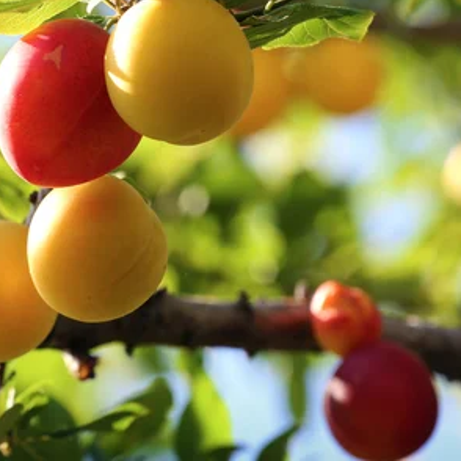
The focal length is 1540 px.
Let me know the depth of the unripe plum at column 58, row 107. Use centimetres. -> Approximately 32.9 centimeters
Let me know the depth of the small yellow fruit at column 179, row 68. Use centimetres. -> Approximately 31.2 centimeters
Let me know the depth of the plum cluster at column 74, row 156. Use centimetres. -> Approximately 33.0 centimeters
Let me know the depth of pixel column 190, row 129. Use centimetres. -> Approximately 31.8 centimeters
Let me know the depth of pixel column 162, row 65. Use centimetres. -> Approximately 31.0 centimeters
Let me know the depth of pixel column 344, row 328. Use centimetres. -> Approximately 44.0 centimeters
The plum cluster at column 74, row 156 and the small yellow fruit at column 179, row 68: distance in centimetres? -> Approximately 3.4 centimeters
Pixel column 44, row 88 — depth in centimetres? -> Approximately 32.9 centimeters
